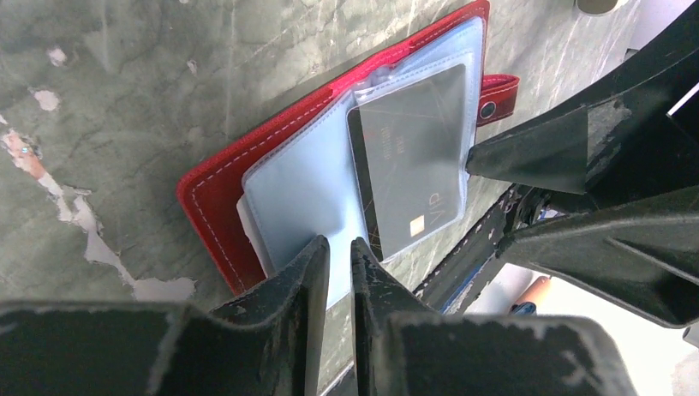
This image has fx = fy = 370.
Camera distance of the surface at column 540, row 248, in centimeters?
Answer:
~12.9 cm
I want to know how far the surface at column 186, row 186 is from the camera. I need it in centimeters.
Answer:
~9.7 cm
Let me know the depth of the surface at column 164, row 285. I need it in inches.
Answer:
~4.4 in
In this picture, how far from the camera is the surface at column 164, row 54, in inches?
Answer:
~3.4 in
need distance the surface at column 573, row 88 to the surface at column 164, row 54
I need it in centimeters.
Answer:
~38.3 cm
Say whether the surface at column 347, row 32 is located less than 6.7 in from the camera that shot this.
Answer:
yes
